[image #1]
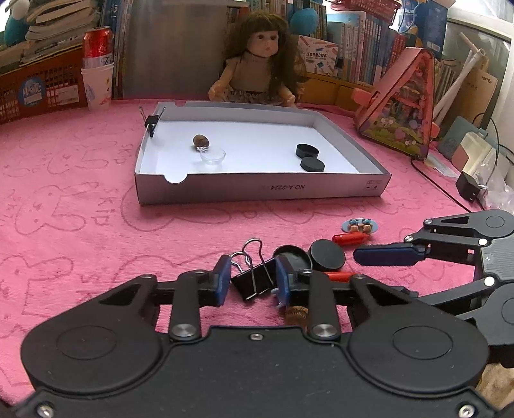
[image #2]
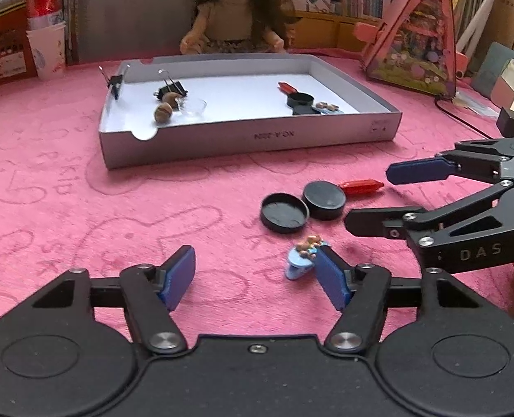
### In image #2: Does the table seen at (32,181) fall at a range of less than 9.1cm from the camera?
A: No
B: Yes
A

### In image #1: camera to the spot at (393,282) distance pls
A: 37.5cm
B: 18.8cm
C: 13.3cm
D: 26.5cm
B

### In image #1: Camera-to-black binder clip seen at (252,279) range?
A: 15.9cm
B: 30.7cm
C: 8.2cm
A

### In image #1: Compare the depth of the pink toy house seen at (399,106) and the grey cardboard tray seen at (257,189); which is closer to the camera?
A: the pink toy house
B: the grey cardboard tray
B

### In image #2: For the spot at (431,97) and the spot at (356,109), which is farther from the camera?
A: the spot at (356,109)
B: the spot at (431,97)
B

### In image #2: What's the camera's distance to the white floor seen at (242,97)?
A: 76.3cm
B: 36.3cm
B

